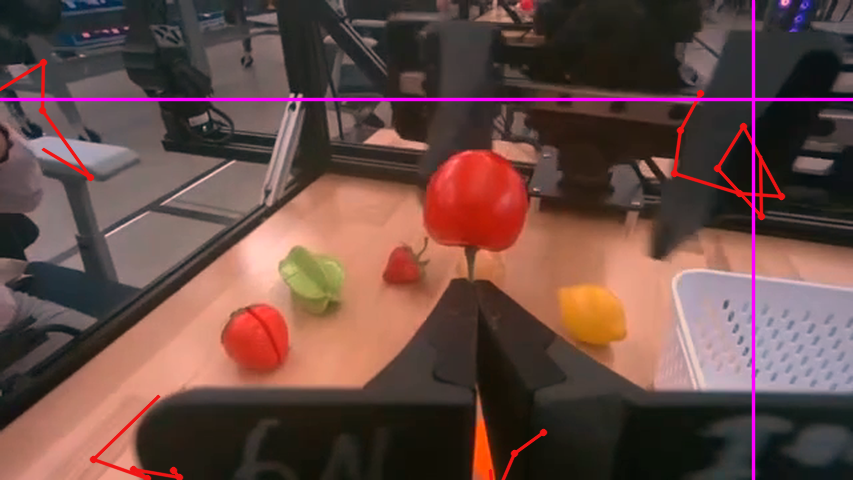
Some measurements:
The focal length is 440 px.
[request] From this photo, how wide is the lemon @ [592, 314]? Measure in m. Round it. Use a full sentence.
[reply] Side to side, the width of the lemon @ [592, 314] is about 0.05 meters.
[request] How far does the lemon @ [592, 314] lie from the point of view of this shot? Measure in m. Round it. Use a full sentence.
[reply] In this image, the depth of the lemon @ [592, 314] is roughly 0.32 meters.
